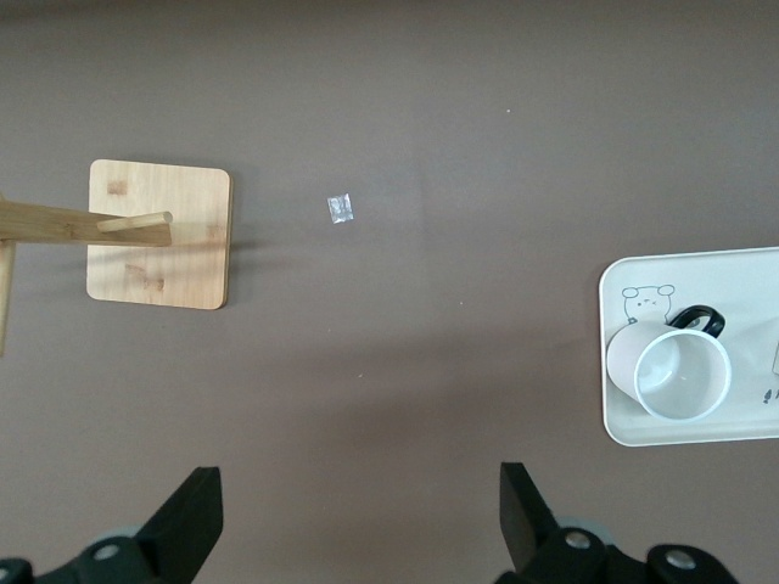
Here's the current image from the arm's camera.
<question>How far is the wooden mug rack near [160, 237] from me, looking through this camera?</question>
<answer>approximately 51.0 cm</answer>
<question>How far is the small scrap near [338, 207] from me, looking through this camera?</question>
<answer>approximately 53.6 cm</answer>
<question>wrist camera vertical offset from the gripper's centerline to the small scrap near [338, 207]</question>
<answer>up 13.1 cm</answer>
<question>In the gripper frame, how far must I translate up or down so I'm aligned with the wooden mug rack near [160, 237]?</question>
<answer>up 9.6 cm</answer>
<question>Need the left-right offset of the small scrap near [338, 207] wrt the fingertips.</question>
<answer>left 5.2 cm</answer>
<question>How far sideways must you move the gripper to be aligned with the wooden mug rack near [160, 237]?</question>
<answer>left 24.4 cm</answer>
